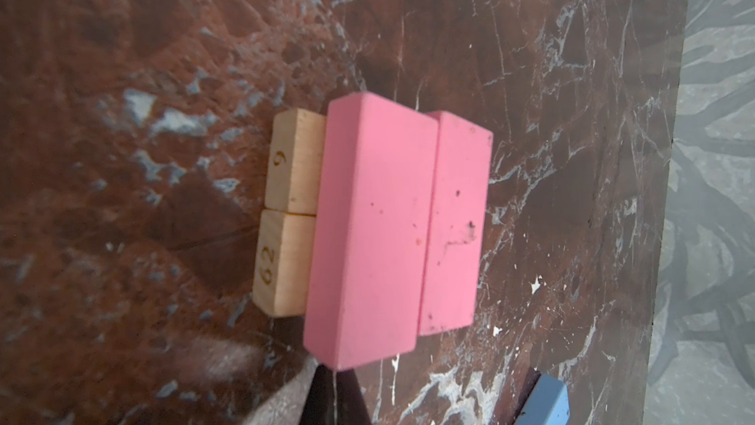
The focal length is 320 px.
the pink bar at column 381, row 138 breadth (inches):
1.2
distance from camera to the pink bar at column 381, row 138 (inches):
3.0
